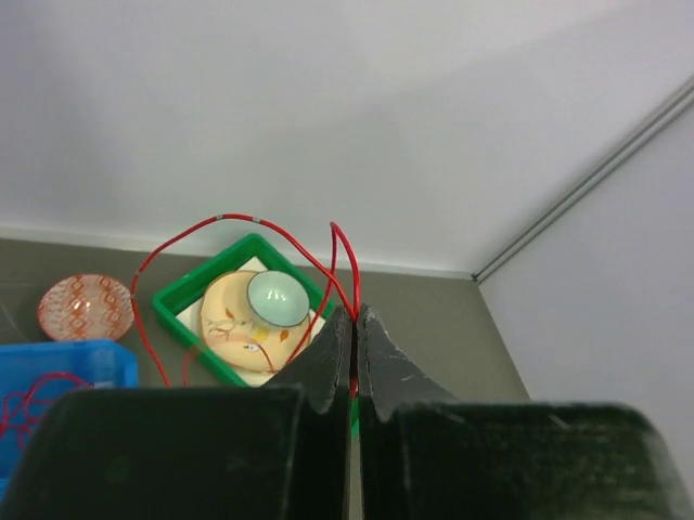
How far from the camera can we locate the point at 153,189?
0.685m

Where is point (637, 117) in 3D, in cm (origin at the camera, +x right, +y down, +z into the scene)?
(56.4, -28.4, 83.0)

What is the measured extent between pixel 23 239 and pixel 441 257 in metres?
0.857

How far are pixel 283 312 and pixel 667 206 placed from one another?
754 mm

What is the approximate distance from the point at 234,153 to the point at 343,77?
0.206 m

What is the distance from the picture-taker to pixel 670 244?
0.797 metres

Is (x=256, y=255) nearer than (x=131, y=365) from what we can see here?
No

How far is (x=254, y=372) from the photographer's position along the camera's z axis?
2.227ft

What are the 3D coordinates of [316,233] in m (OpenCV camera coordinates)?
(-0.075, -0.056, 0.878)

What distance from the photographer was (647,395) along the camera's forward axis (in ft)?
2.630

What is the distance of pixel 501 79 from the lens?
0.675 m

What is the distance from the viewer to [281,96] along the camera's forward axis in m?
0.607

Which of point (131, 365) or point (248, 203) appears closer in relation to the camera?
point (131, 365)

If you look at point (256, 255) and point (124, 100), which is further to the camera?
point (256, 255)

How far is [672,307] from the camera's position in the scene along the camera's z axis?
78.2cm

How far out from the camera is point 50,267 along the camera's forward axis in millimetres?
656

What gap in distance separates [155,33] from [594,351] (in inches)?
38.11
